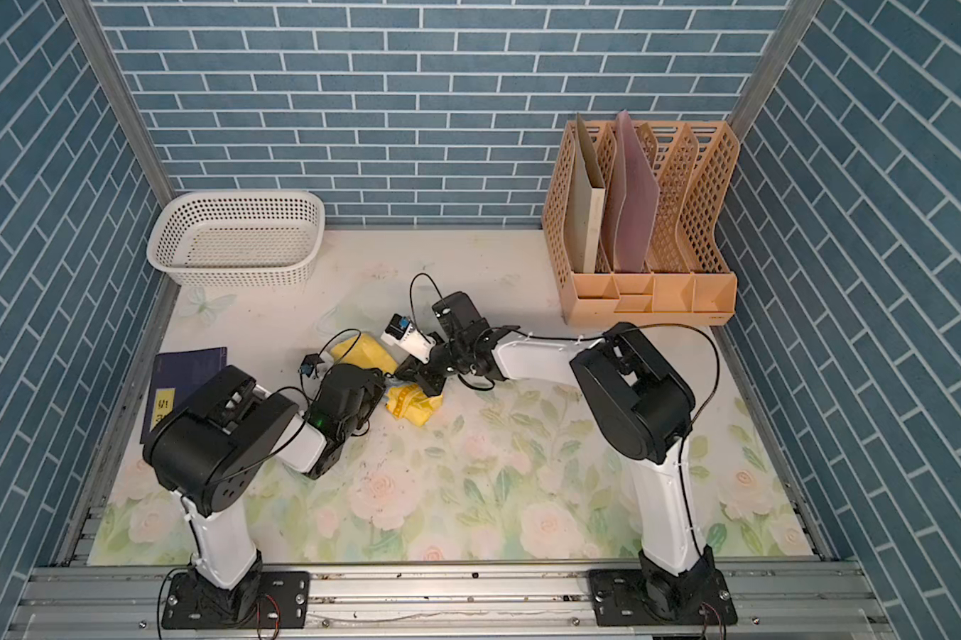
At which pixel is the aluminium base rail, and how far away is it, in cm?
(344, 600), 76.4 cm
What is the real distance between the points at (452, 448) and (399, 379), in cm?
15.6
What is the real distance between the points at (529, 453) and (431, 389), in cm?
20.3
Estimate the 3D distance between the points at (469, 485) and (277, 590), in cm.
32.6
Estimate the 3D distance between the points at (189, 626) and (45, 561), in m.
0.270
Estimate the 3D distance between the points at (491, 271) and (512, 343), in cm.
46.7
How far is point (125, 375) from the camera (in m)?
1.034
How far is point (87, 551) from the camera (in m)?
0.797
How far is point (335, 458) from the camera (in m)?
0.757
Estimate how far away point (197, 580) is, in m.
0.653
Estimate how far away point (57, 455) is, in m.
0.831
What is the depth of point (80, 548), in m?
0.819
